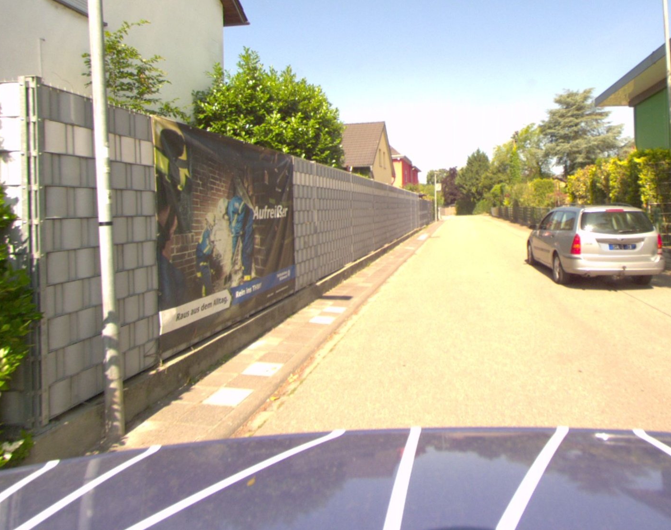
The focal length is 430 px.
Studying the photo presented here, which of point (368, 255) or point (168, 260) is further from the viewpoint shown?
point (368, 255)

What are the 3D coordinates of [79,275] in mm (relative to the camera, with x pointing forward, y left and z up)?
(3280, 1633, -37)

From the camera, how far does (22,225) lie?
2.88 meters

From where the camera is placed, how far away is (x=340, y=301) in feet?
26.5

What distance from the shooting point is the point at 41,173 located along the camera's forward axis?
2.96 meters

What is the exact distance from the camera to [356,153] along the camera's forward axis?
1078 inches

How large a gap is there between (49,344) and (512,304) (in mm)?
6538

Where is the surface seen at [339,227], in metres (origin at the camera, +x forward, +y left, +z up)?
(9.08, -0.16, 0.79)

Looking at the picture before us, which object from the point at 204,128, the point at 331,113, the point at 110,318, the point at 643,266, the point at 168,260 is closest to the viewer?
the point at 110,318

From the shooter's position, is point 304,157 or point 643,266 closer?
point 643,266

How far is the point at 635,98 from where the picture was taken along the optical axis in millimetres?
14780

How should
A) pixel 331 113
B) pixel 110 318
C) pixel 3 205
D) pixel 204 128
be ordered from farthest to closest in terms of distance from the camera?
pixel 331 113 > pixel 204 128 > pixel 110 318 > pixel 3 205

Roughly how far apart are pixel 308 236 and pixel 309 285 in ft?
2.66

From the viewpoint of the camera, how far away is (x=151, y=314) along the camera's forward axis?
12.8 ft

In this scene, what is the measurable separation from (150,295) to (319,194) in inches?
173

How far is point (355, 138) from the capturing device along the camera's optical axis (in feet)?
95.6

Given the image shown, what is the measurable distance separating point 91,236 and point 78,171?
0.43 meters

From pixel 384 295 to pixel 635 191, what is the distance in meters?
7.40

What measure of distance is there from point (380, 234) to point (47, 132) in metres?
10.9

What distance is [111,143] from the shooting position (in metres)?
3.43

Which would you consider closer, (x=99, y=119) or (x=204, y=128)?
(x=99, y=119)

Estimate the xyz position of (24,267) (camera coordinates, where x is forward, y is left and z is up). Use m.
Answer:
(2.91, 1.73, 0.01)

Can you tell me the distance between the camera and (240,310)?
5.26 metres
